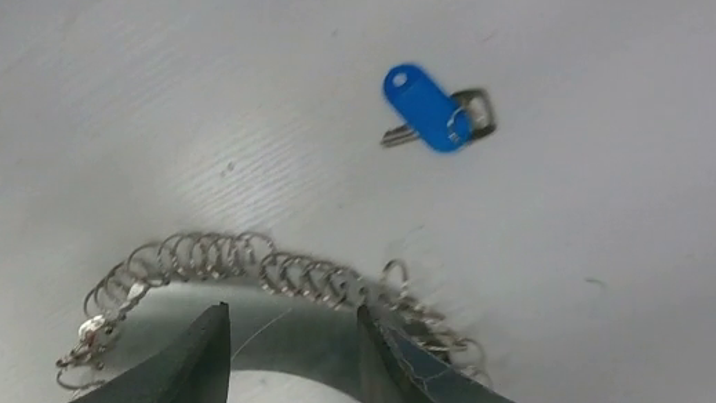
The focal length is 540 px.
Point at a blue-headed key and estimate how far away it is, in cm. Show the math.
Position in the image: (424, 108)
Edges: (390, 104), (493, 115)
Size in pixels = √((493 - 390)² + (115 - 104)²) = 104 px
Real size ≈ 4.7 cm
Depth = focal length · real size / size in pixels = 540 · 4.7 / 104 = 24.4 cm
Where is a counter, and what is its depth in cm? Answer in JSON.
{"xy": [66, 58], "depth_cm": 27.5}
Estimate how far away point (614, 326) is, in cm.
23.9
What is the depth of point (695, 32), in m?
0.24
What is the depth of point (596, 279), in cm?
24.1
